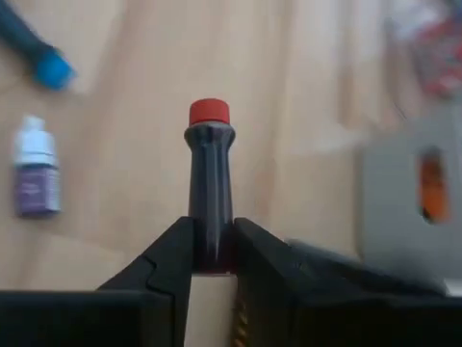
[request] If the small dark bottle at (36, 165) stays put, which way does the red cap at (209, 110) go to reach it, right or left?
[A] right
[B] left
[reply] B
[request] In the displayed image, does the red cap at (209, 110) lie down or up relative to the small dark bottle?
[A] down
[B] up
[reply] B
